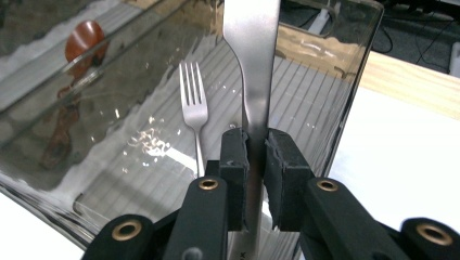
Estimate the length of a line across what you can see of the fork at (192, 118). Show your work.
Physical size ~ 2.1 cm
Opposite edges: (184, 120), (207, 116)
Size in the image = sqrt((207 - 184)**2 + (120 - 116)**2) = 23 px
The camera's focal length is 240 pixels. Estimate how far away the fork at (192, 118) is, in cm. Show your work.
Depth = focal length * physical size / size in the image = 240 * 2.1 / 23 = 21.9 cm
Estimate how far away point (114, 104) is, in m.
0.179
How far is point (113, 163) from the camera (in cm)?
19.8
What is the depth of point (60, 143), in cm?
15.2
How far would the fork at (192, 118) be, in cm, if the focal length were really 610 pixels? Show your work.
Depth = focal length * physical size / size in the image = 610 * 2.1 / 23 = 55.7 cm
